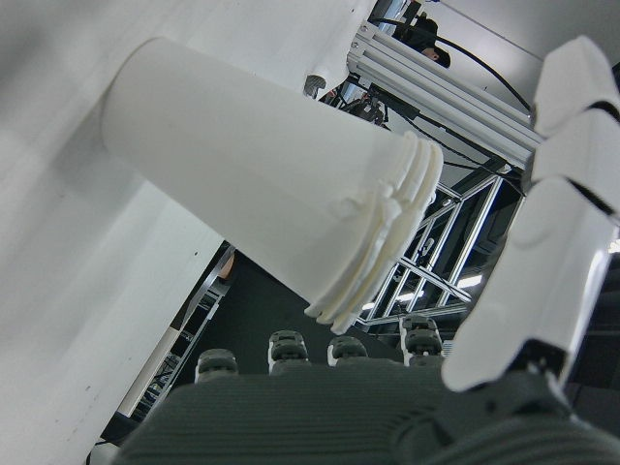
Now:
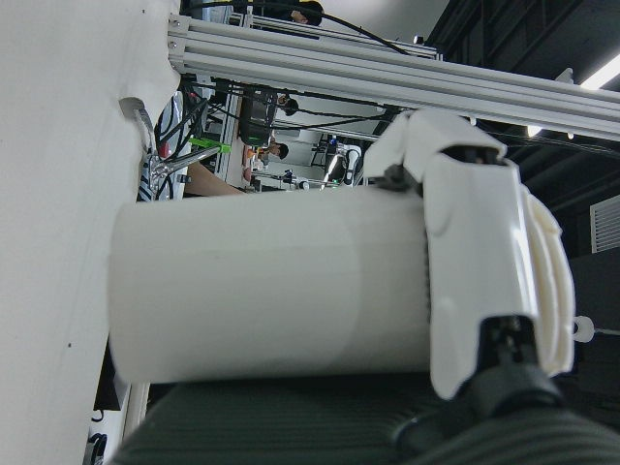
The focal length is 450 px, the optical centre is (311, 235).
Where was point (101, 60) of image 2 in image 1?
[316, 38]
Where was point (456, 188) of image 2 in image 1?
moved
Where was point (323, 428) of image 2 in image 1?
on the gripper
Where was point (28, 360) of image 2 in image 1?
[177, 249]
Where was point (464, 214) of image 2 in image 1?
moved
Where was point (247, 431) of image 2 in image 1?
on the gripper
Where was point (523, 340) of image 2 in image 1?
on the gripper
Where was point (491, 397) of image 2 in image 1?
on the gripper
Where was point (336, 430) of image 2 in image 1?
on the gripper
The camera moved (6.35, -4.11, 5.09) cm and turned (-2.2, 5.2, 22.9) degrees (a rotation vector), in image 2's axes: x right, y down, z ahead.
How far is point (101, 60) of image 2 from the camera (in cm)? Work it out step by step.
Match in image 1: (316, 38)
Lens distortion: small
Corrected for the turn = (316, 38) rotated by (2.2, -5.2, -22.9) degrees = (193, 37)
Parallax in x = 193 − 101 = 92 px
Pixels from centre = 193 − 311 = -118 px
Depth = (focal length × move right − pixels from centre × move ahead) ÷ parallax = (450 × 6.35 − (-118) × 5.09) ÷ 92 = (2857.5 − (-600.62)) ÷ 92 = 3458.12 ÷ 92 = 37.6 cm
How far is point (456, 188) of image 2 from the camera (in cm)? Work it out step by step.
Match in image 1: it moved, so can't triangulate
Estimated depth ≈ 9.1 cm
